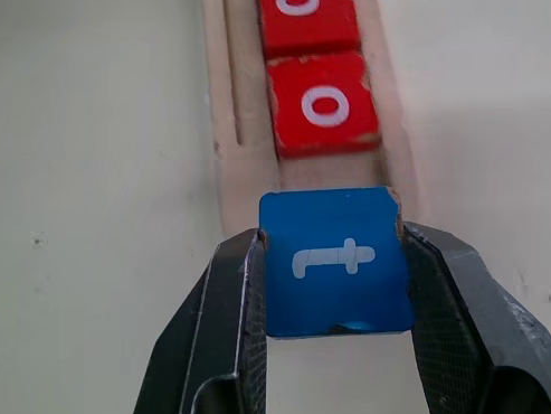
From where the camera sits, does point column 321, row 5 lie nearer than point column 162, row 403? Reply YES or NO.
NO
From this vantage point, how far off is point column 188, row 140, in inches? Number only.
6
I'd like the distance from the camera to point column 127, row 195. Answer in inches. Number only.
6
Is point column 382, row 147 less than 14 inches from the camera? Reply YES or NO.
YES
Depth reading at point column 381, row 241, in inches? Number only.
4
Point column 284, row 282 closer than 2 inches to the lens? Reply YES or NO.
NO
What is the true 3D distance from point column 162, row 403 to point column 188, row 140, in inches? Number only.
4
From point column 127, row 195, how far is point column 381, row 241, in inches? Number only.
3
